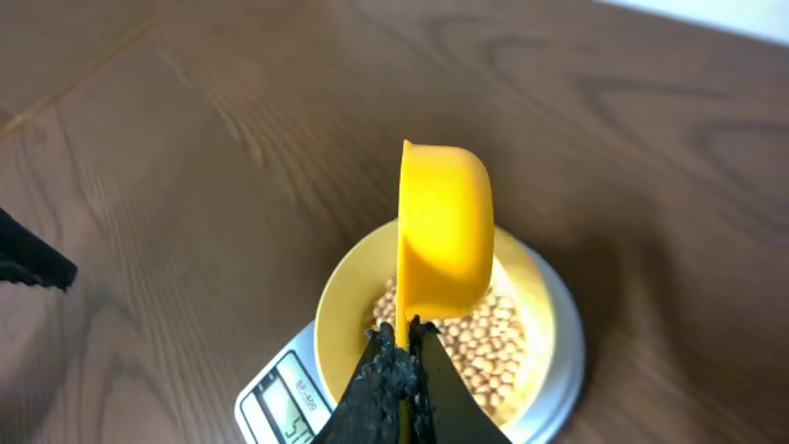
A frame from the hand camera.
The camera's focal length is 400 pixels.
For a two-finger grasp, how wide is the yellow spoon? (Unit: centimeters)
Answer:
~2.6 cm
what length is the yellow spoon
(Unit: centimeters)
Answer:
~5.0 cm
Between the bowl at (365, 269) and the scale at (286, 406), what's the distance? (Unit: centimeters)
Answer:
~11.2 cm
